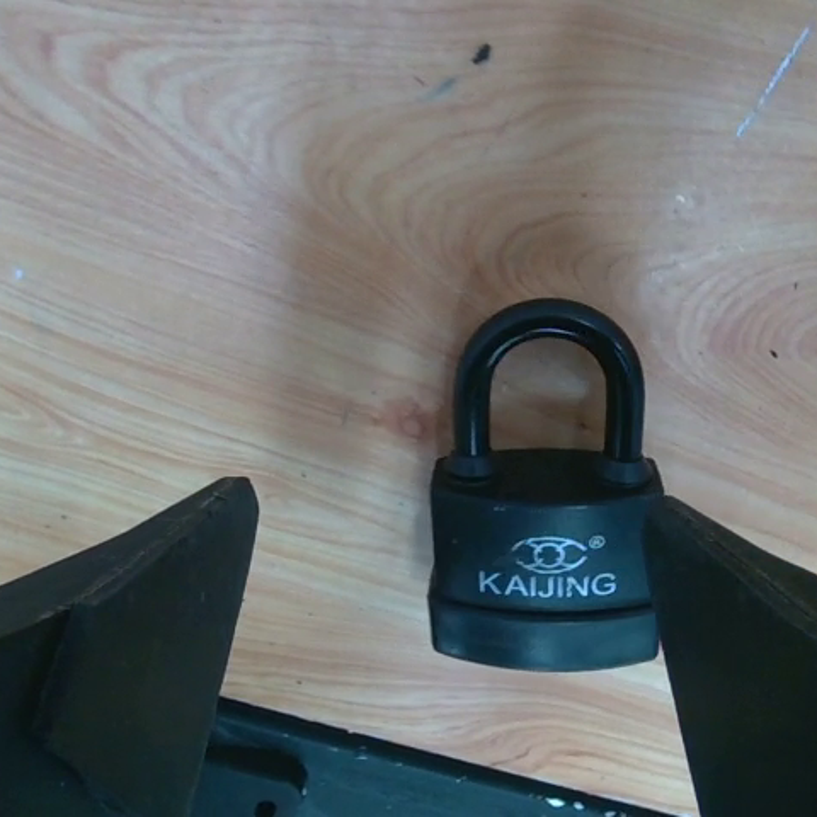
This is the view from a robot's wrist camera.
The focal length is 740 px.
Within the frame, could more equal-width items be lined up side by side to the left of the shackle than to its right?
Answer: yes
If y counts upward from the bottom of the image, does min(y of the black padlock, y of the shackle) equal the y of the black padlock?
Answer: yes
